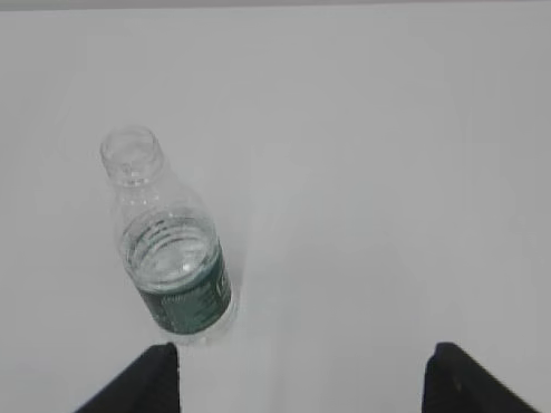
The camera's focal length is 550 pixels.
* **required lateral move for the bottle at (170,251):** Left
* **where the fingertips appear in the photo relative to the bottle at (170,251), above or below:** Below
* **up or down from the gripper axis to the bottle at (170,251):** Down
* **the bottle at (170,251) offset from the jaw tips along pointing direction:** 19 centimeters
